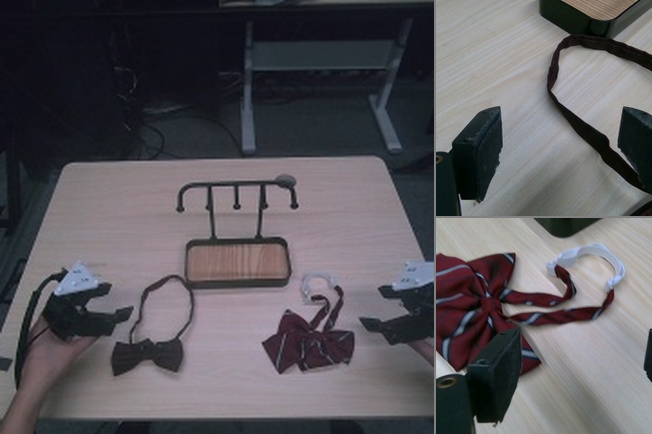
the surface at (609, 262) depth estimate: 20 centimetres
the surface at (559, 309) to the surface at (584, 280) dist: 4 centimetres
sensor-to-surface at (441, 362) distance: 17 centimetres
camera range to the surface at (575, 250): 20 centimetres
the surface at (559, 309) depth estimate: 18 centimetres
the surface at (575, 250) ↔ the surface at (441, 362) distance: 16 centimetres
